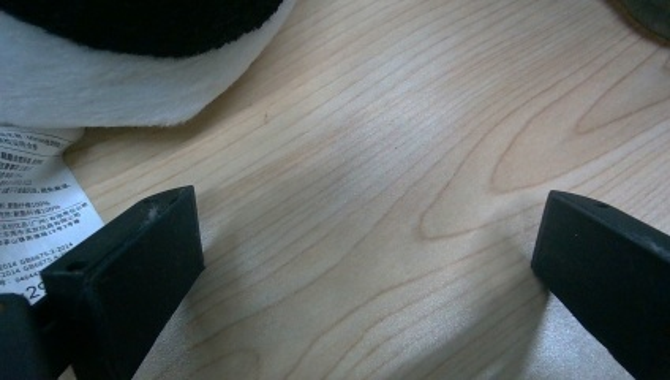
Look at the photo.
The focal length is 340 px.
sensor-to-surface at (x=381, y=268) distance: 3.8 in
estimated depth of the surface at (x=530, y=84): 4.9 in
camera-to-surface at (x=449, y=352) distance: 3.4 in
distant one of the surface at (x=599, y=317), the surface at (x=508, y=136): The surface at (x=508, y=136)
